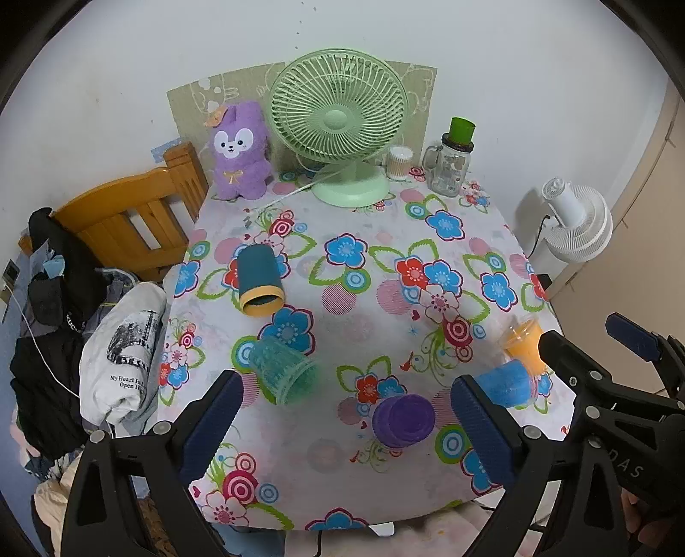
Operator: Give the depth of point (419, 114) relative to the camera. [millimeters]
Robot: 501
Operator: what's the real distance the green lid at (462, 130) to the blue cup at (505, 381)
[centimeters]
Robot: 47.2
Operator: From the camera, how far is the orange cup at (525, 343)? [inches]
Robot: 12.3
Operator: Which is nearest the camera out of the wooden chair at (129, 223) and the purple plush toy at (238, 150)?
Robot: purple plush toy
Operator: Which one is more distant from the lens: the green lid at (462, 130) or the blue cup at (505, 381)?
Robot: green lid
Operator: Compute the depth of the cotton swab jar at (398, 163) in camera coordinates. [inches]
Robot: 21.3
